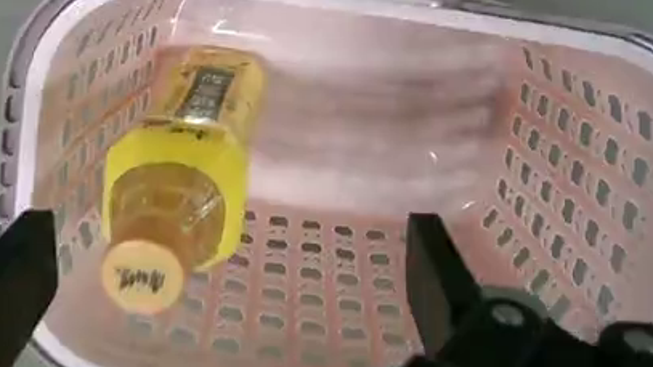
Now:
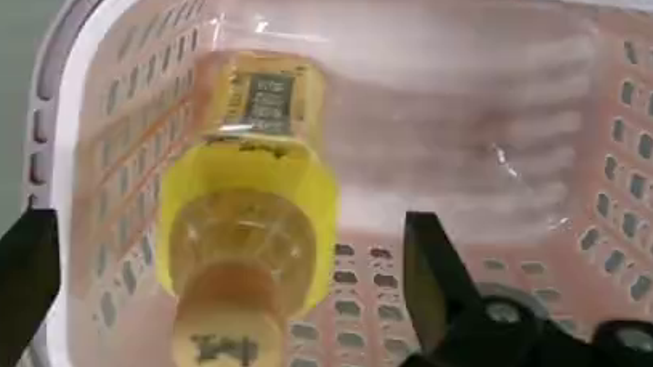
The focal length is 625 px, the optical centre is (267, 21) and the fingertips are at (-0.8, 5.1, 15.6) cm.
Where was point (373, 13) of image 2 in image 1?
[311, 21]
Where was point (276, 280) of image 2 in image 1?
[186, 233]
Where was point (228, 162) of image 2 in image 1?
[159, 141]
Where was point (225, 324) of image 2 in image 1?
[141, 261]
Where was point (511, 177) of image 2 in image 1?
[429, 164]
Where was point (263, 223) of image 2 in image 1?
[181, 189]
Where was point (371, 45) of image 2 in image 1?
[309, 47]
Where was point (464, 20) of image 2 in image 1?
[391, 31]
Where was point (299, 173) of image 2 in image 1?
[215, 152]
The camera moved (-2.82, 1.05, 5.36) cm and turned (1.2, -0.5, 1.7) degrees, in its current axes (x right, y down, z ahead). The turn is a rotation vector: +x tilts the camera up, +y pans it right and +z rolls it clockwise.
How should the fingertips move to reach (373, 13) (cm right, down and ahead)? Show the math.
Match in image 1: (311, 21)
Lens distortion: small
Without the rotation = (311, 21) rotated by (-1.2, 0.5, -1.7) degrees = (317, 33)
Shift in x = 317 - 373 = -56 px
Pixels from centre = 317 - 267 = 50 px
Depth = (focal length · move right - pixels from centre · move ahead) / shift = (625 · (-2.82) - 50 · 5.36) / (-56) = (-1762.5 - 268) / (-56) = -2030.5 / (-56) = 36.3 cm
Right of the camera = (x - centre x) · depth / focal length = (373 - 267) · 36.3 / 625 = 6.2 cm
Down from the camera = (y - centre y) · depth / focal length = (13 - 21) · 36.3 / 625 = -0.5 cm
From the fingertips = (right, down, depth) - fingertips = (6.2, -0.5, 36.3) - (-0.8, 5.1, 15.6) = (7.0, -5.6, 20.7) cm
Would closing now pinch that exact spot? no
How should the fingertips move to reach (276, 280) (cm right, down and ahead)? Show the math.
Match in image 1: (186, 233)
Lens distortion: small
Without the rotation = (186, 233) rotated by (-1.2, 0.5, -1.7) degrees = (198, 250)
Shift in x = 198 - 276 = -78 px
Pixels from centre = 198 - 267 = -69 px
Depth = (focal length · move right - pixels from centre · move ahead) / shift = (625 · (-2.82) - (-69) · 5.36) / (-78) = (-1762.5 - (-369.84)) / (-78) = -1392.66 / (-78) = 17.9 cm
Right of the camera = (x - centre x) · depth / focal length = (276 - 267) · 17.9 / 625 = 0.3 cm
Down from the camera = (y - centre y) · depth / focal length = (280 - 21) · 17.9 / 625 = 7.4 cm
From the fingertips = (right, down, depth) - fingertips = (0.3, 7.4, 17.9) - (-0.8, 5.1, 15.6) = (1.1, 2.3, 2.3) cm
Would closing now pinch that exact spot? no
